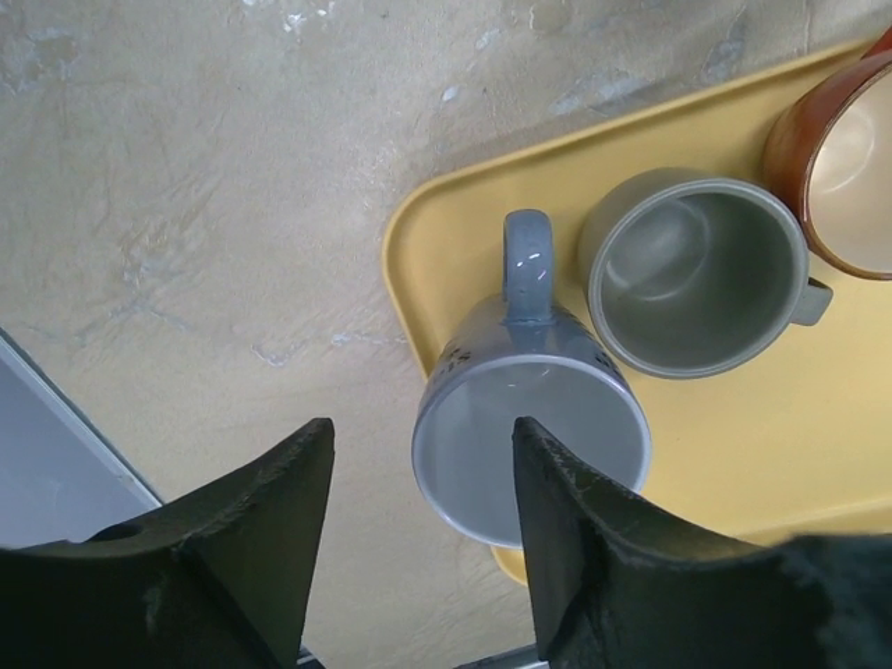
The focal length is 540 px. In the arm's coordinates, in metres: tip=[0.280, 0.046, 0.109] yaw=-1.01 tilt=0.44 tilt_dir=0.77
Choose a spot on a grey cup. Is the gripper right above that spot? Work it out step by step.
Grey cup: at (471, 435)
Spot straight below the gripper: (426, 416)
Error right in the picture ≈ 0.013 m
Error up in the picture ≈ -0.009 m
Picture right, in the arm's axes = (cos(yaw), sin(yaw)) = (cos(-1.01), sin(-1.01)) = (0.532, -0.847)
Picture up, in the arm's axes = (-sin(yaw), cos(yaw)) = (0.847, 0.532)
Move = error right × picture right + error up × picture up = 0.013 × (0.532, -0.847) + (-0.009) × (0.847, 0.532) = (-0.001, -0.016) m
Goal = tip + move = (0.280, 0.046) + (-0.001, -0.016) = (0.279, 0.030) m
Length of the move = √((-0.001)² + (-0.016)²) = 0.016 m
Lined up (within 0.02 m)? 0.016 < 0.02, so yes
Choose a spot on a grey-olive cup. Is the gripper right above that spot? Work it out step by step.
Grey-olive cup: at (693, 272)
Spot straight below the gripper: (426, 416)
Error right in the picture ≈ 0.096 m
Error up in the picture ≈ 0.023 m
Picture right, in the arm's axes = (cos(yaw), sin(yaw)) = (cos(-1.01), sin(-1.01)) = (0.532, -0.847)
Picture up, in the arm's axes = (-sin(yaw), cos(yaw)) = (0.847, 0.532)
Move = error right × picture right + error up × picture up = 0.096 × (0.532, -0.847) + 0.023 × (0.847, 0.532) = (0.071, -0.069) m
Goal = tip + move = (0.280, 0.046) + (0.071, -0.069) = (0.351, -0.023) m
Length of the move = √(0.071² + (-0.069)²) = 0.099 m
Lined up (within 0.02 m)? 0.099 ≥ 0.02, so no
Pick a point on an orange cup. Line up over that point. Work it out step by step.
Orange cup: at (843, 167)
Spot straight below the gripper: (426, 416)
Error right in the picture ≈ 0.143 m
Error up in the picture ≈ 0.064 m
Picture right, in the arm's axes = (cos(yaw), sin(yaw)) = (cos(-1.01), sin(-1.01)) = (0.532, -0.847)
Picture up, in the arm's axes = (-sin(yaw), cos(yaw)) = (0.847, 0.532)
Move = error right × picture right + error up × picture up = 0.143 × (0.532, -0.847) + 0.064 × (0.847, 0.532) = (0.130, -0.087) m
Goal = tip + move = (0.280, 0.046) + (0.130, -0.087) = (0.410, -0.041) m
Length of the move = √(0.130² + (-0.087)²) = 0.156 m
Lined up already (within 0.02 m)? 0.156 ≥ 0.02, so no
